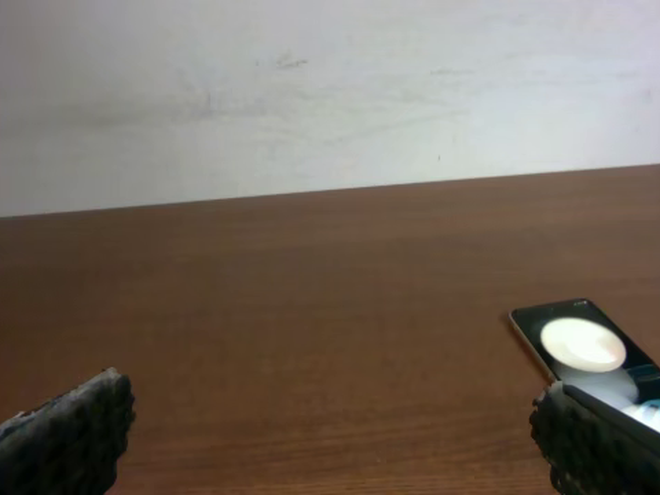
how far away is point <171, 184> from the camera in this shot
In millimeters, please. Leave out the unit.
631
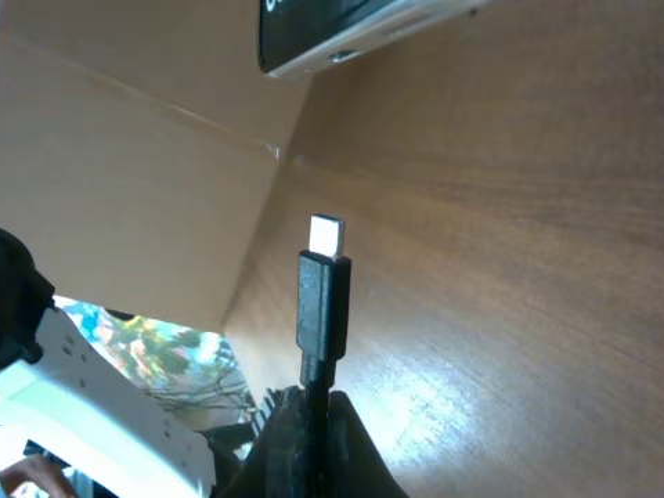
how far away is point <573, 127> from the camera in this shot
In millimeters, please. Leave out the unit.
341
